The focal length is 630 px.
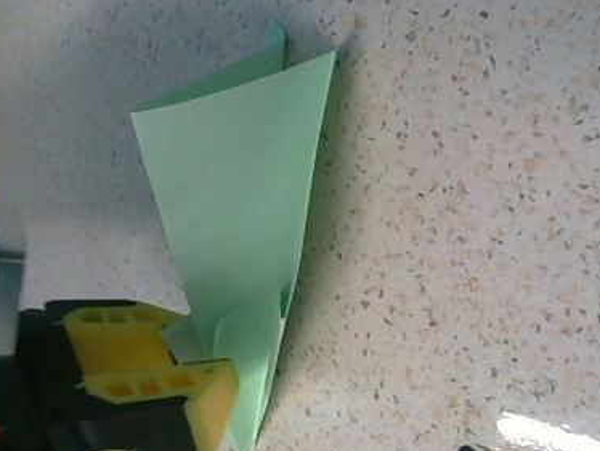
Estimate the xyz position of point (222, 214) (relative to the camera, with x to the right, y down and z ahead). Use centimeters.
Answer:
(-3.2, -0.4, 25.7)

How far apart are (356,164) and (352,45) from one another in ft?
0.137

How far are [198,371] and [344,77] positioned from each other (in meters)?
0.124

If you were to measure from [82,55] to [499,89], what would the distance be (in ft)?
1.089

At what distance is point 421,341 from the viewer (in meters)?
0.213

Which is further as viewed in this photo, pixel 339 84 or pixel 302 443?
pixel 302 443

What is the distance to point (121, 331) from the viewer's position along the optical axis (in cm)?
25.8

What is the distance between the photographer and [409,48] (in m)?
0.204

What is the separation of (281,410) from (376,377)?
0.069 metres

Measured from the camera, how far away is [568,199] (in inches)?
6.58

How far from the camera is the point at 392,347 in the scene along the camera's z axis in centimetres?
22.4

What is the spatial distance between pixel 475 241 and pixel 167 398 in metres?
0.119

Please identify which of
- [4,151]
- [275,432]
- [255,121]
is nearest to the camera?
[255,121]

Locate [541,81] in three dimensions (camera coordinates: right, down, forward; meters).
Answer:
(0.065, -0.039, 0.170)

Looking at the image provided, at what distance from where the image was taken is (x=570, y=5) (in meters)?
0.162

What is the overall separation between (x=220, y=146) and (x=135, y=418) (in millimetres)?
106

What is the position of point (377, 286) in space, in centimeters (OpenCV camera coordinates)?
(2.8, 2.2, 22.7)

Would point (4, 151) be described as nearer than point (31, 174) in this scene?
No

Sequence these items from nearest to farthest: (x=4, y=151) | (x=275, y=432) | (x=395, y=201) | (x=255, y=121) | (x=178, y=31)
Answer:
(x=395, y=201) → (x=255, y=121) → (x=275, y=432) → (x=178, y=31) → (x=4, y=151)

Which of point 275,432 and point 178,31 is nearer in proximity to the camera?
point 275,432

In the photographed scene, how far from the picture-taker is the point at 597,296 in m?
0.163

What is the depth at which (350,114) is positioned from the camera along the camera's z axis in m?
0.229

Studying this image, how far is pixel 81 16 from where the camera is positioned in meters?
0.424
